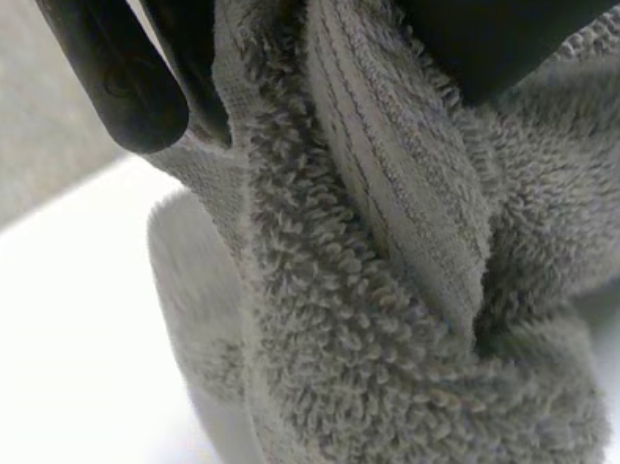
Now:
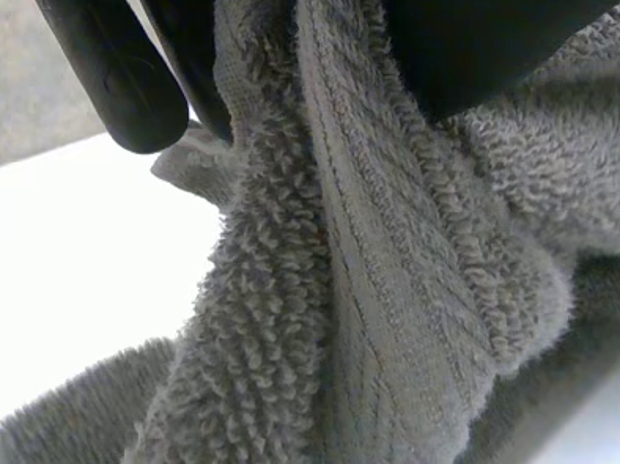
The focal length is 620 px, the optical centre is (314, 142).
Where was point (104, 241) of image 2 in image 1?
[63, 321]
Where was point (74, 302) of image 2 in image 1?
[36, 397]
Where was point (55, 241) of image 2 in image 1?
[14, 331]
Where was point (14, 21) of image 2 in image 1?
out of view
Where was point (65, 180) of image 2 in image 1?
[21, 259]
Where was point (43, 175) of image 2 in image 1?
out of view
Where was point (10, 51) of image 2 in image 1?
out of view
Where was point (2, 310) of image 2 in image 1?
out of view
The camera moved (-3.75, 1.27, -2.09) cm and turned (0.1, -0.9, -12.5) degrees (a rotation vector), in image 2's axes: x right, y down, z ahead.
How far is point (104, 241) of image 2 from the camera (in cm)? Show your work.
In image 1: (63, 321)
Lens distortion: small
Without the rotation = (63, 321) rotated by (-0.1, 0.9, 12.5) degrees = (41, 264)
Shift in x = 41 - 104 = -63 px
Pixels from centre = 41 - 314 = -273 px
Depth = (focal length × move right - pixels from centre × move ahead) / shift = (620 × (-3.75) - (-273) × (-2.09)) / (-63) = (-2325 - 570.57) / (-63) = -2895.57 / (-63) = 46.0 cm
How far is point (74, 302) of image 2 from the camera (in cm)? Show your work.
In image 1: (36, 397)
Lens distortion: small
Without the rotation = (36, 397) rotated by (-0.1, 0.9, 12.5) degrees = (-1, 332)
Shift in x = -1 - 74 = -75 px
Pixels from centre = -1 - 314 = -315 px
Depth = (focal length × move right - pixels from centre × move ahead) / shift = (620 × (-3.75) - (-315) × (-2.09)) / (-75) = (-2325 - 658.35) / (-75) = -2983.35 / (-75) = 39.8 cm
